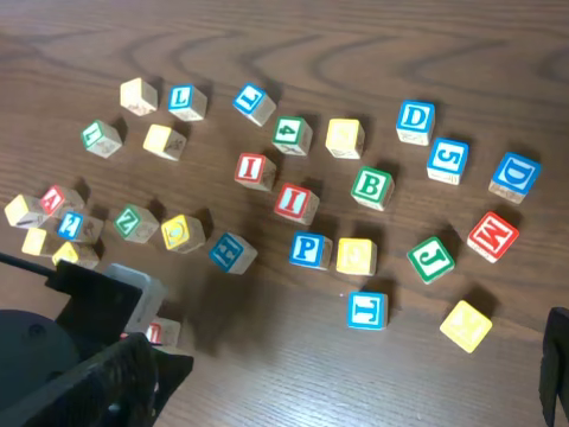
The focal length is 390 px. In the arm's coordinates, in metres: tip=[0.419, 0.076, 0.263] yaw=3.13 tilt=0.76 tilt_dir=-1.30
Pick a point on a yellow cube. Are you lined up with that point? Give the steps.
Yellow cube: pixel (466, 325)
Where the gripper would land if lowered straight down: (414, 336)
Gap right in the image ~ 0.044 m
Gap up in the image ~ 0.010 m
Image right, in the arm's axes = (cos(yaw), sin(yaw)) = (cos(3.13), sin(3.13)) = (-1.000, 0.012)
Image up, in the arm's axes = (-sin(yaw), cos(yaw)) = (-0.012, -1.000)
Move = gap right * image right + gap up * image up = 0.044 * (-1.000, 0.012) + 0.010 * (-0.012, -1.000) = (-0.044, -0.009) m
Target = tip + move = (0.419, 0.076) + (-0.044, -0.009) = (0.375, 0.067) m
Distance to move = sqrt((-0.044)**2 + (-0.009)**2) = 0.045 m
Lined up (within 0.02 m)? 0.045 >= 0.02, so no
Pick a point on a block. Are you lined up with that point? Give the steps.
Block: pixel (493, 236)
Where the gripper would land if lowered straight down: (414, 336)
Gap right in the image ~ 0.071 m
Gap up in the image ~ 0.079 m
Image right, in the arm's axes = (cos(yaw), sin(yaw)) = (cos(3.13), sin(3.13)) = (-1.000, 0.012)
Image up, in the arm's axes = (-sin(yaw), cos(yaw)) = (-0.012, -1.000)
Move = gap right * image right + gap up * image up = 0.071 * (-1.000, 0.012) + 0.079 * (-0.012, -1.000) = (-0.072, -0.078) m
Target = tip + move = (0.419, 0.076) + (-0.072, -0.078) = (0.347, -0.002) m
Distance to move = sqrt((-0.072)**2 + (-0.078)**2) = 0.106 m
Lined up (within 0.02 m)? 0.106 >= 0.02, so no
